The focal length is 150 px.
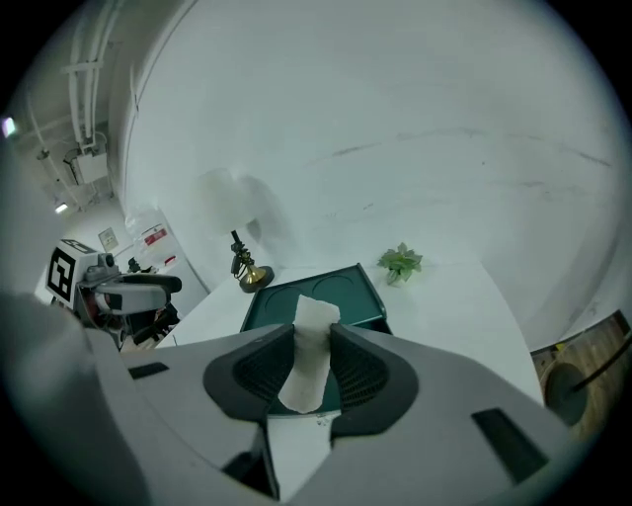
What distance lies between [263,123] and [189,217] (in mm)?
690

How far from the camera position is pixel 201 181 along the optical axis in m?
0.317

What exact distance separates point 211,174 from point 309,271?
1.320 feet

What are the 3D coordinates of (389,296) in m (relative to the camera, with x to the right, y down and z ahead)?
(0.165, 0.103, 0.304)

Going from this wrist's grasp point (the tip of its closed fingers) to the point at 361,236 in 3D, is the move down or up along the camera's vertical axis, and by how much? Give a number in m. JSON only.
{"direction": "up", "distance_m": 0.089}

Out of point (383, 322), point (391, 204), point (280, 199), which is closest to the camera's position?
point (383, 322)

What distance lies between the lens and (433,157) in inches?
8.98

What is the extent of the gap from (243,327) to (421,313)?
13.23 inches

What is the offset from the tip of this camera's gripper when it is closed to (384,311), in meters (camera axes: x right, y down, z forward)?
(0.110, 0.038, 0.094)

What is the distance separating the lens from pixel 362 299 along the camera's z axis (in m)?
0.234

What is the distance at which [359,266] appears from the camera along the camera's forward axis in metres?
0.302

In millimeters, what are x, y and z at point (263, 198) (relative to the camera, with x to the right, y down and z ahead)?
(-161, -161, 434)

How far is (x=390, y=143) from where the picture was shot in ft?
0.817

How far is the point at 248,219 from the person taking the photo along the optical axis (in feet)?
1.323

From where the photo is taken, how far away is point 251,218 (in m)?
0.414

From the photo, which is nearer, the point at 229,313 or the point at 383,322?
the point at 383,322

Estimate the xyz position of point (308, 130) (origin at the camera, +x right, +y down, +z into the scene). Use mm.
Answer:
(-15, -277, 292)

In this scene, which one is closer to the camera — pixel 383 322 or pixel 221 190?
pixel 383 322

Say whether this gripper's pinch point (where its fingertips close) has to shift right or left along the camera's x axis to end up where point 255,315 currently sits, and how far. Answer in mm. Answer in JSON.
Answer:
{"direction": "left", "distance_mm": 112}

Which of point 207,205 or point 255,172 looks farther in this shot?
point 255,172

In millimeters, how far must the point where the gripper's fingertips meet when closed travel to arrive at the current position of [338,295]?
166

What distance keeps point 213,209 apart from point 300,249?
282mm

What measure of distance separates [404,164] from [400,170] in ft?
0.049

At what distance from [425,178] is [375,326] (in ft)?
1.007

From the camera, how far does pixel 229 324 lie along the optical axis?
0.370 meters

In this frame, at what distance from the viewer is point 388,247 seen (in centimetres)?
36.8

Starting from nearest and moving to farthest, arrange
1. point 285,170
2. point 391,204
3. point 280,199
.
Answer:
point 391,204, point 285,170, point 280,199
